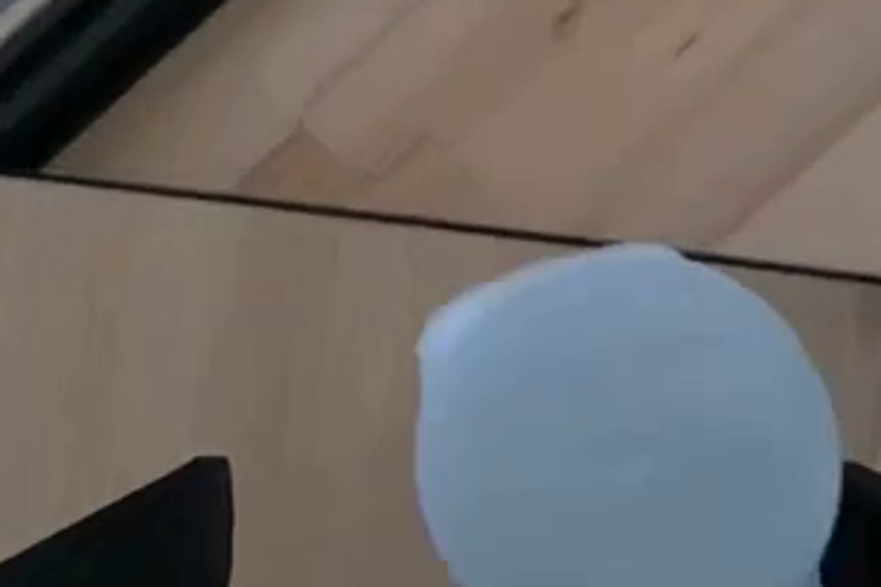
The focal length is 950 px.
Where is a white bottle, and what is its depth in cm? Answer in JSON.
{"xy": [626, 431], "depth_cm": 8.3}
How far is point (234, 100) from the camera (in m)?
0.23
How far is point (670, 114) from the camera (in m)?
0.22
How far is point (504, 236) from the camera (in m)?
0.18
